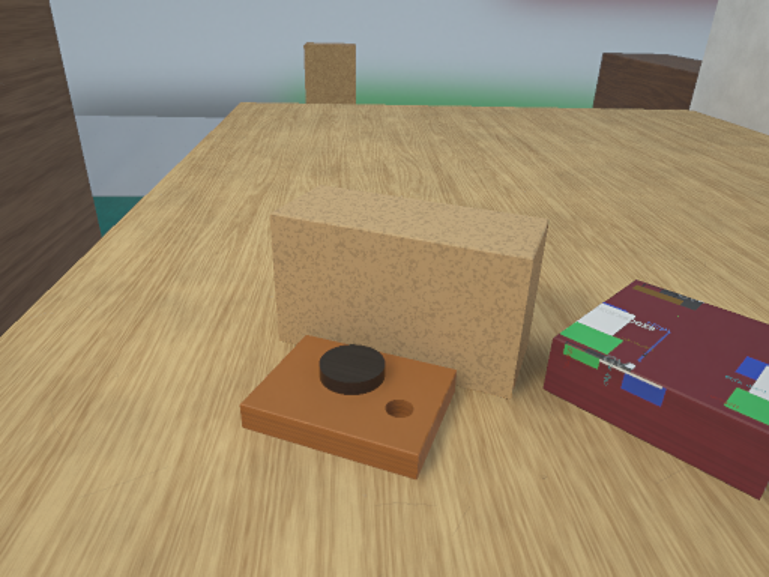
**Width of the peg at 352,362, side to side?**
0.032 metres

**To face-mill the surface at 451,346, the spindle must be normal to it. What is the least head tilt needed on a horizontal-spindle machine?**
0 deg

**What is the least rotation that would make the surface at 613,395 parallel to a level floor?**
90 deg

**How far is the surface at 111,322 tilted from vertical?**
90 deg

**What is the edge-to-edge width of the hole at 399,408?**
0.013 metres

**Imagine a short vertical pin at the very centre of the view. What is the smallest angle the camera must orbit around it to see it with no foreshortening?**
27 deg

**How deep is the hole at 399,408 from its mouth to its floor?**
0.008 metres

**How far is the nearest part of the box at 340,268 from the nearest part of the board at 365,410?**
0.004 metres

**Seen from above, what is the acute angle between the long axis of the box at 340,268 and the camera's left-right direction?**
22 deg

